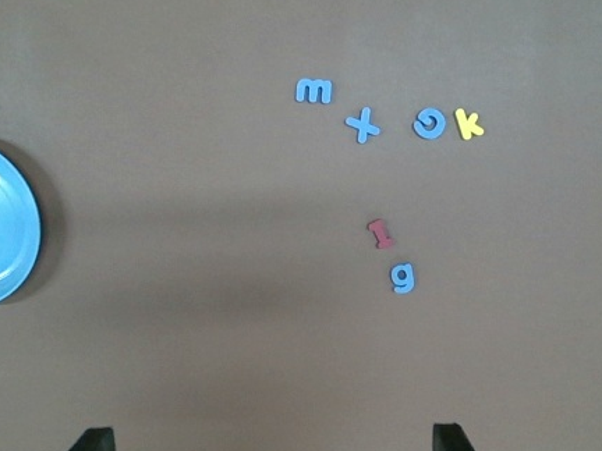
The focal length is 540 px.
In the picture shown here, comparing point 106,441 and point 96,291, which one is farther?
point 96,291

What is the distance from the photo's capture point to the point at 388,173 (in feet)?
1.922

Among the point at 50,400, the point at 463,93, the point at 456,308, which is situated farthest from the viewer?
the point at 50,400

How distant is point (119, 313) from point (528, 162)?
49.3 cm

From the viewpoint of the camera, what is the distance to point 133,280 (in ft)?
2.055

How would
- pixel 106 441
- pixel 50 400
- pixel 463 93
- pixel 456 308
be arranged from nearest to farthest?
1. pixel 106 441
2. pixel 463 93
3. pixel 456 308
4. pixel 50 400

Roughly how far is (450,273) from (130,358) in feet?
1.273

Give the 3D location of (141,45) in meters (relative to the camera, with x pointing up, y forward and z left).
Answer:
(0.193, 0.584, 0.171)

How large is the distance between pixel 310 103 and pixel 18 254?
373 millimetres

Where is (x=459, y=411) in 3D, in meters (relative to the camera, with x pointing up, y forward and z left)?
(-0.219, 0.624, -0.186)

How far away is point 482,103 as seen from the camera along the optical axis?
0.567m

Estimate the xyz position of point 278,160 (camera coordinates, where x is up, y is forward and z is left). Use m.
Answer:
(0.071, 0.592, 0.025)

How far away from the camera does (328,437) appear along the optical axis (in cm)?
64.1

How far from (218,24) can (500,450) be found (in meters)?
0.583

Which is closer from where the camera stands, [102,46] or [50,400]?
[102,46]

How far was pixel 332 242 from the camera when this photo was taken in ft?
1.977

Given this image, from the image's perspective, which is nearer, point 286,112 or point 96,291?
point 286,112

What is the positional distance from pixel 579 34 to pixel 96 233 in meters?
0.564

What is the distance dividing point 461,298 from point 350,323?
0.129m

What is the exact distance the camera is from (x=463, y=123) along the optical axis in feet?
1.863

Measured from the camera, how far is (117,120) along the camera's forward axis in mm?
598

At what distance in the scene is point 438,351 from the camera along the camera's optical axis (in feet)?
2.015

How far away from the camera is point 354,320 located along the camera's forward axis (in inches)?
24.22
